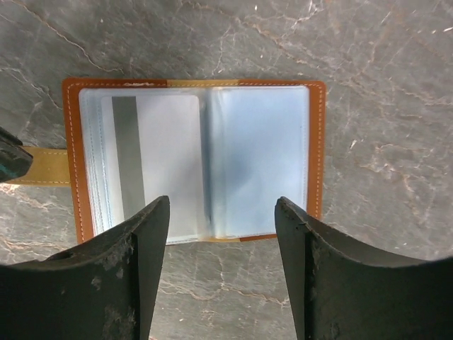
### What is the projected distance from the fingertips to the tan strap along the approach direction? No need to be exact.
2 centimetres

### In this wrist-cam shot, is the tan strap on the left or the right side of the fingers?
left

